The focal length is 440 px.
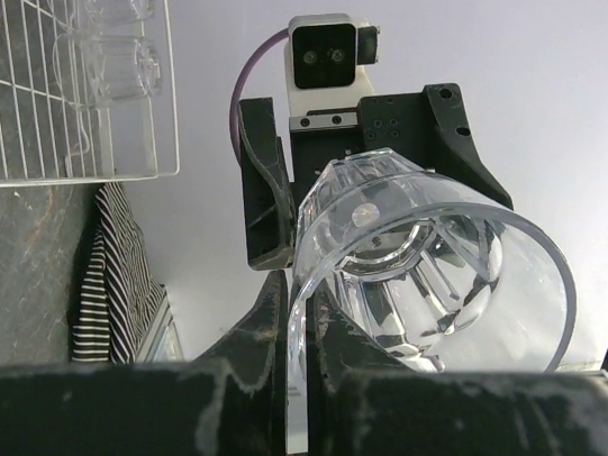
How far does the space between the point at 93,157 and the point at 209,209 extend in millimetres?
237

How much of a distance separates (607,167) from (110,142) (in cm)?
78.5

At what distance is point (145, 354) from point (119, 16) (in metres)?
0.507

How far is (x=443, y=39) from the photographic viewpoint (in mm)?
638

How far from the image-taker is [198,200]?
2.541 ft

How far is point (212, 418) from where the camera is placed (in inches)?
1.64

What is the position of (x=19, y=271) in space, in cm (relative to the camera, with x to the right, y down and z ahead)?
(-29.0, 4.4, 44.4)

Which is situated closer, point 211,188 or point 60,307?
point 60,307

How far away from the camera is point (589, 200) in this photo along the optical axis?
2.503ft

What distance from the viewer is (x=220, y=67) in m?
0.665

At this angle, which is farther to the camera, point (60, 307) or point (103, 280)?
point (103, 280)

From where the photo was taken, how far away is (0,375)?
3.4 cm

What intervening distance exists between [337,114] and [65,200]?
0.409 metres

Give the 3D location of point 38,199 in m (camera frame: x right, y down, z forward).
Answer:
(-0.295, -0.032, 0.483)

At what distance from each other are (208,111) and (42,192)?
11.53 inches

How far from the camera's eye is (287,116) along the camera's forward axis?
2.290ft

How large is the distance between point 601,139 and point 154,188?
757mm

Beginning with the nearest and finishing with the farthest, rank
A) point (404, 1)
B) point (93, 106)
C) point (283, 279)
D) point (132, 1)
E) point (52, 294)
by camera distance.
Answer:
point (283, 279)
point (132, 1)
point (52, 294)
point (93, 106)
point (404, 1)

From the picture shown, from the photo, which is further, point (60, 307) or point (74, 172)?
point (74, 172)

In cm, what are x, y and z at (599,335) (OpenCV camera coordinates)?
(62.0, 22.5, 91.4)

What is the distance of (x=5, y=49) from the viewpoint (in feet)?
1.429

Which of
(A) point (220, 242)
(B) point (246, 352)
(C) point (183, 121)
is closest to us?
(B) point (246, 352)

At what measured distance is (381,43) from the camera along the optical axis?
64.1cm
